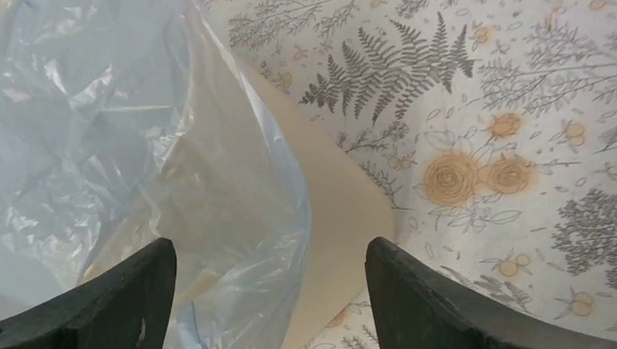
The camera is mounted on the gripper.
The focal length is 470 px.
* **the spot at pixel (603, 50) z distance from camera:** 34.6cm
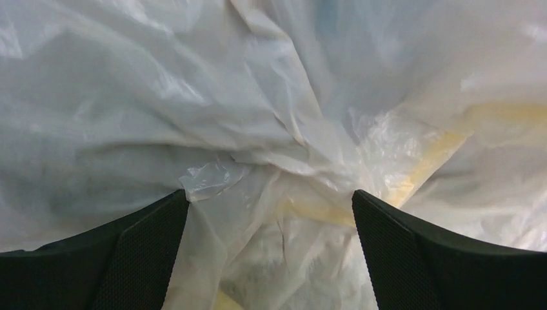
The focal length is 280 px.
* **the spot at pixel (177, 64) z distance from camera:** 13.7cm
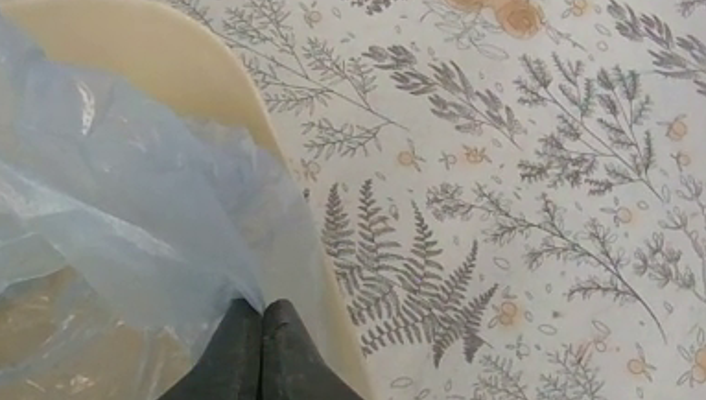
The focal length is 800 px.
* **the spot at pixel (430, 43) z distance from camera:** 51.0cm
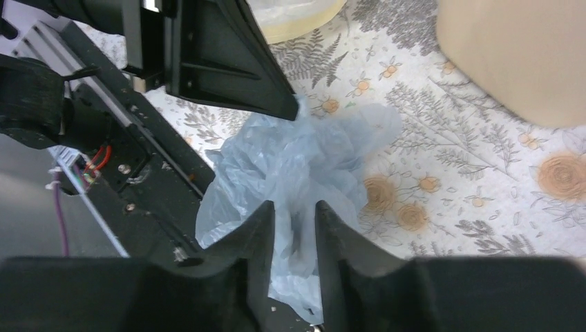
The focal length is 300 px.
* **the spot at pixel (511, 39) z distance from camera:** 24.0cm
